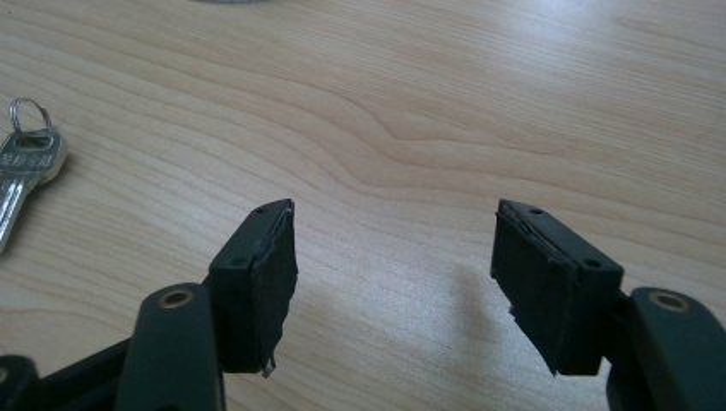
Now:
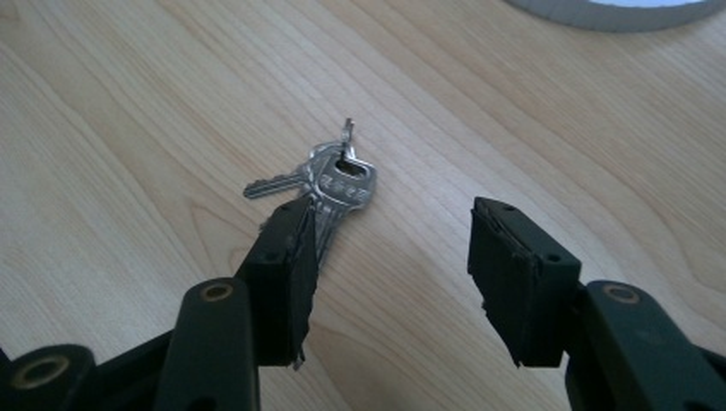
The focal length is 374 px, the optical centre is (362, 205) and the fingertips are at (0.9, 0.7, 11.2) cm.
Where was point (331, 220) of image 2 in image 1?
[18, 195]
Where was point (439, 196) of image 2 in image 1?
[145, 148]
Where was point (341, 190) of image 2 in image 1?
[23, 163]
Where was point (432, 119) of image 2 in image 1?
[135, 92]
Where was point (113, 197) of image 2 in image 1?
out of view
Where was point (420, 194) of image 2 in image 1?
[126, 153]
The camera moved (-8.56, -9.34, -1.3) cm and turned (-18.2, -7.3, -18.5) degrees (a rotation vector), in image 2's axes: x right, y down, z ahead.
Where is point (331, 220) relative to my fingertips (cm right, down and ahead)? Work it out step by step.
Same point in image 1: (18, 195)
Lens distortion: small
With the camera's turn undone = (18, 195) rotated by (18.2, 7.3, 18.5) degrees = (106, -25)
Disparity in y = -25 − 220 = -245 px
Pixels from centre = -25 − 205 = -230 px
Depth = (focal length × move down − pixels from centre × move ahead) ÷ disparity = (374 × (-9.34) − (-230) × (-1.3)) ÷ (-245) = (-3493.16 − 299) ÷ (-245) = -3792.16 ÷ (-245) = 15.5 cm
Right of the camera = (x − centre x) × depth ÷ focal length = (331 − 362) × 15.5 ÷ 374 = -1.3 cm
Down from the camera = (y − centre y) × depth ÷ focal length = (220 − 205) × 15.5 ÷ 374 = 0.6 cm
Offset = (right, down, depth) − fingertips = (-1.3, 0.6, 15.5) − (0.9, 0.7, 11.2) = (-2.2, -0.1, 4.3) cm
Between the fingers? no
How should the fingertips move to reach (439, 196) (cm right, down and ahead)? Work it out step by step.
Same point in image 1: (145, 148)
Lens distortion: small
With the camera's turn undone = (145, 148) rotated by (18.2, 7.3, 18.5) degrees = (231, -41)
Disparity in y = -41 − 196 = -237 px
Pixels from centre = -41 − 205 = -246 px
Depth = (focal length × move down − pixels from centre × move ahead) ÷ disparity = (374 × (-9.34) − (-246) × (-1.3)) ÷ (-237) = (-3493.16 − 319.8) ÷ (-237) = -3812.96 ÷ (-237) = 16.1 cm
Right of the camera = (x − centre x) × depth ÷ focal length = (439 − 362) × 16.1 ÷ 374 = 3.3 cm
Down from the camera = (y − centre y) × depth ÷ focal length = (196 − 205) × 16.1 ÷ 374 = -0.4 cm
Offset = (right, down, depth) − fingertips = (3.3, -0.4, 16.1) − (0.9, 0.7, 11.2) = (2.4, -1.1, 4.9) cm
Between the fingers? no
